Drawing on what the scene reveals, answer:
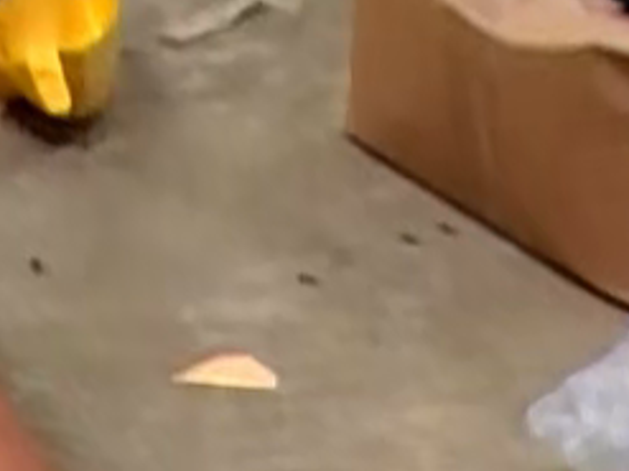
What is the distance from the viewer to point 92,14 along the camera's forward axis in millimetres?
1707

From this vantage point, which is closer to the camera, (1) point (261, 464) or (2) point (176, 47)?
(1) point (261, 464)

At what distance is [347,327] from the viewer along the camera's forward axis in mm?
1223

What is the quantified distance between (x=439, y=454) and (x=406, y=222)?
1.171 feet

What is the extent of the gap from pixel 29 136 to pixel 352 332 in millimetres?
481

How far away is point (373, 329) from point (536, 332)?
12.7 cm

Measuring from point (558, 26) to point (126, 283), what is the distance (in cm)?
42.6

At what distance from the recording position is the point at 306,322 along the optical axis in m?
1.23

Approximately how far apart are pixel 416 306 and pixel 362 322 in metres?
0.05

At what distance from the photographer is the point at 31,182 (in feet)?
4.99

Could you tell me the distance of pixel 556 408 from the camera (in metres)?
0.94

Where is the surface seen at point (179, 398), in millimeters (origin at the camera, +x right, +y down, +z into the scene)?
(-100, 121, 1169)

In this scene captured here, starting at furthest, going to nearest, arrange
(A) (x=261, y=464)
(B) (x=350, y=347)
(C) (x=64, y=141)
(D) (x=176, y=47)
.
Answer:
(D) (x=176, y=47) → (C) (x=64, y=141) → (B) (x=350, y=347) → (A) (x=261, y=464)

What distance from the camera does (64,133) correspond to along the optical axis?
150.7 cm

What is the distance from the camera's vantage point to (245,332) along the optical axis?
1.23 m

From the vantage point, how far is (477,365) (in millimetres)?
1164

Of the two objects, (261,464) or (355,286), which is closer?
(261,464)

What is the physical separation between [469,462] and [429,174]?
0.56 m

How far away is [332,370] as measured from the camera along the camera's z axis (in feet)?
3.87

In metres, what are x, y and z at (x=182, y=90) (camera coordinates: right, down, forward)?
(-0.148, -0.163, 1.801)

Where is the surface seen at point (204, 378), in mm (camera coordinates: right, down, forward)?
(-80, 105, 1162)

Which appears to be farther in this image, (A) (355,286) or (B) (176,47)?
(B) (176,47)

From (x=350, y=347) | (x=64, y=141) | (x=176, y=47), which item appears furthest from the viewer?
(x=176, y=47)
